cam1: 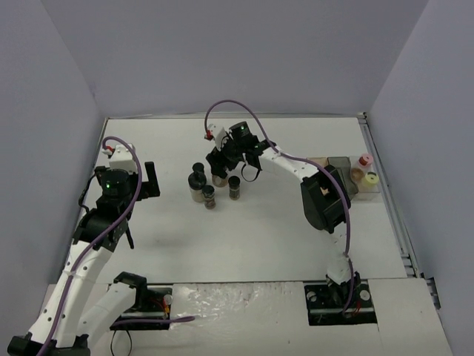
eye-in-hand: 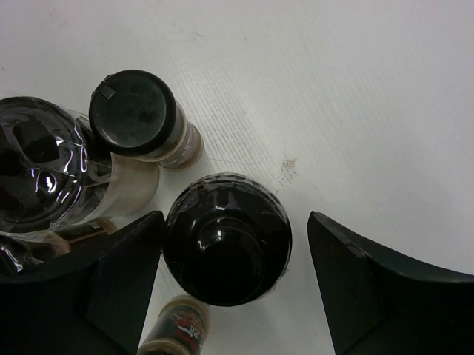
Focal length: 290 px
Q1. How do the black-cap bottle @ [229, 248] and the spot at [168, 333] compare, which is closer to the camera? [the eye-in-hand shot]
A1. It looks like the black-cap bottle @ [229, 248] is nearer.

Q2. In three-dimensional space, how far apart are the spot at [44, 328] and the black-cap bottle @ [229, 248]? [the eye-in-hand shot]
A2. Best guess: 2.0 inches.

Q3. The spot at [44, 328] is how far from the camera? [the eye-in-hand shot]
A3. 2.4 inches, roughly.

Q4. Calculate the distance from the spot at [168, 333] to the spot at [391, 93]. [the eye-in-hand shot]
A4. 9.4 inches or so.

